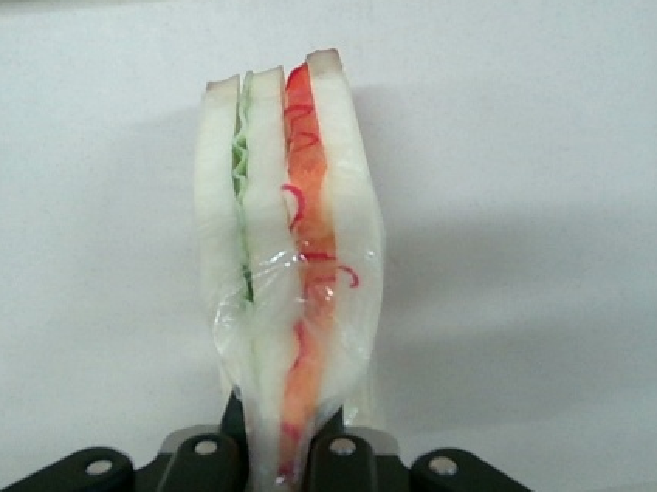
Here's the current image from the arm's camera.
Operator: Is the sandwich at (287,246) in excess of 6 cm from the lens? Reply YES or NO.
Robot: YES
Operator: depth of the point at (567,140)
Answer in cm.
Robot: 25.2
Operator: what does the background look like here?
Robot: It's a plain, whitish surface with some soft shadows on it.
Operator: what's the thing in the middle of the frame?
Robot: It's a sandwich in clear plastic wrap, with green and orange-red fillings.
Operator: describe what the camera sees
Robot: A black gripper at the bottom of the frame is holding a plastic-wrapped white-bread sandwich in front of a plain, pale background.
